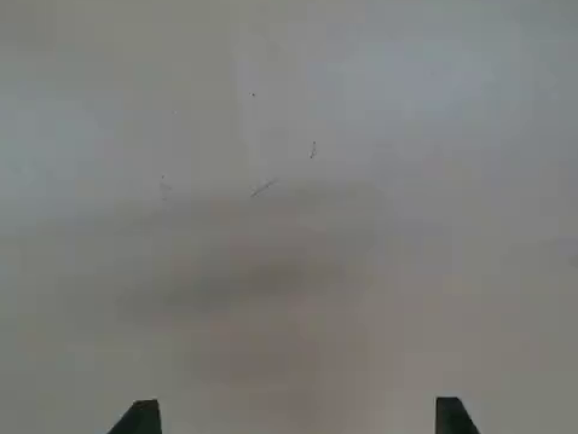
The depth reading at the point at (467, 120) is 56.2 centimetres.
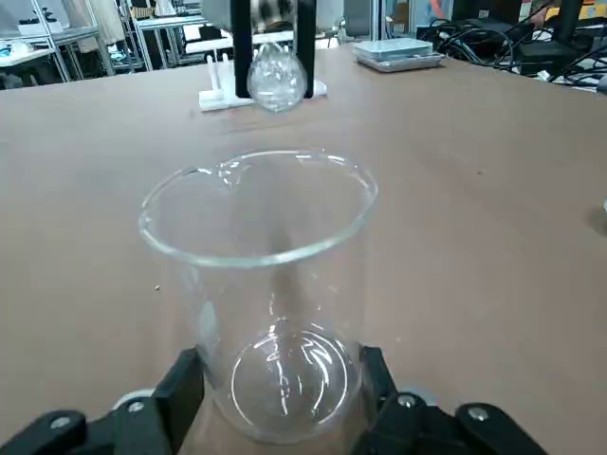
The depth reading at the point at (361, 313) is 20.4 centimetres.
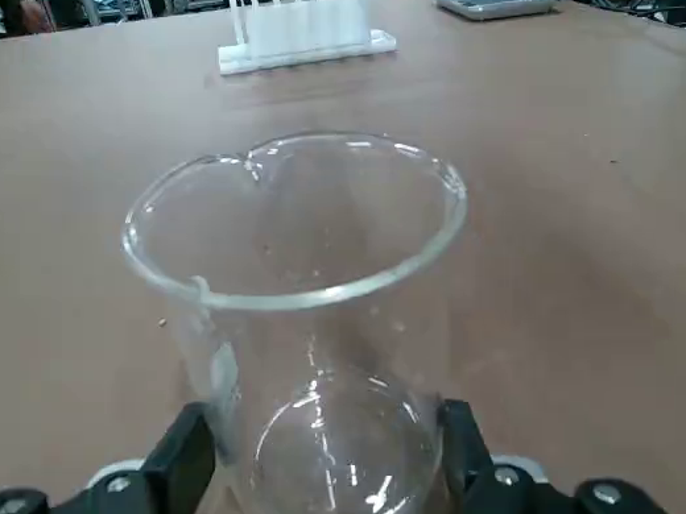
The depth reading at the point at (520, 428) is 17.3 centimetres.
